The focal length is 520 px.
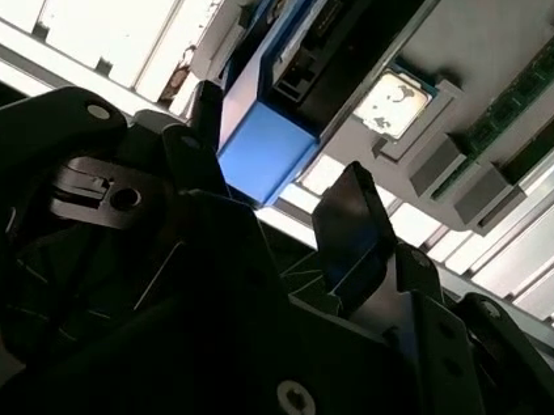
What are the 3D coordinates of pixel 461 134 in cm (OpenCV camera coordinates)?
(10.6, -4.3, 30.6)

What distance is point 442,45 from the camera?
27.7 centimetres

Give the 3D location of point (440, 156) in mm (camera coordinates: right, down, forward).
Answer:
(93, -29, 301)

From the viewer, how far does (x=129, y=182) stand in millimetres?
100

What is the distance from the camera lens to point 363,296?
0.123 meters

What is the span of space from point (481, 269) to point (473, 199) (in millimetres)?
76

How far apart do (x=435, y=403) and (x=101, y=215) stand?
0.068 meters

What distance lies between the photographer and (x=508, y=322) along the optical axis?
12.3 centimetres

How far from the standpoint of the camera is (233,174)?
0.481ft

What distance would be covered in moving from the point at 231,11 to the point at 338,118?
0.151 meters

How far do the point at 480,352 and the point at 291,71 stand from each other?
0.080m

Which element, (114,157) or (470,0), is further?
(470,0)

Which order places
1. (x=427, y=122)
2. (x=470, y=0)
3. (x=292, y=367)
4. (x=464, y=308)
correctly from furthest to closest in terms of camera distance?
(x=427, y=122)
(x=470, y=0)
(x=464, y=308)
(x=292, y=367)

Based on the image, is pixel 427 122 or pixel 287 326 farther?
pixel 427 122

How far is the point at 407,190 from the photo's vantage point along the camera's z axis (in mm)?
325

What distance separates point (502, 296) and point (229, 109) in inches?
11.79

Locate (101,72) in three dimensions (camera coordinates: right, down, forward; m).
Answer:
(-0.103, -0.079, 0.292)

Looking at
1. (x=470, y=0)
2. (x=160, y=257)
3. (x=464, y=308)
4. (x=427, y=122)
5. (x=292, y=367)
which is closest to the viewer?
(x=292, y=367)

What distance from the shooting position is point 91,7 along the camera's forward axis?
27.1 cm

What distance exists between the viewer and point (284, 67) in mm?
136

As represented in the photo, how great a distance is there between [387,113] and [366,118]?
0.037 feet

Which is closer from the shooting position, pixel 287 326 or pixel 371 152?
pixel 287 326

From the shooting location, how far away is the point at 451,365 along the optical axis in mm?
90
